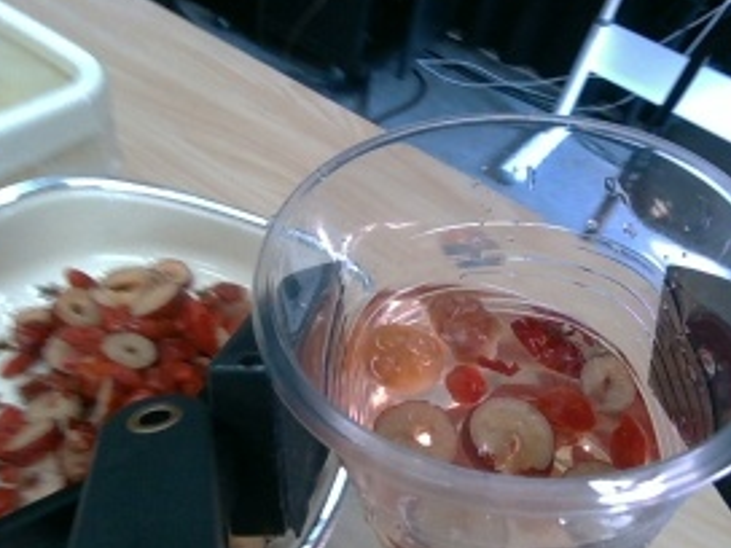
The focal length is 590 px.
Find the distance between the point at column 30, row 490 and the camera. (Unit: cm)
Answer:
It's about 15.4cm away.
Tell me how far into the scene the point at column 146, row 256 sits, measured from the camera. (Unit: cm)
Answer:
I'd estimate 23.1cm.
how far past the point at column 9, row 401 is the point at column 216, row 28, depth-wise
(Unit: cm)
Answer:
The point at column 216, row 28 is 154.4cm farther back.
how far away is the point at column 176, row 286 from the camera in this shot
(Unit: cm)
Answer:
It's about 18.8cm away.
the depth at the point at column 622, row 47, in cm?
Answer:
It's roughly 159.1cm from the lens.
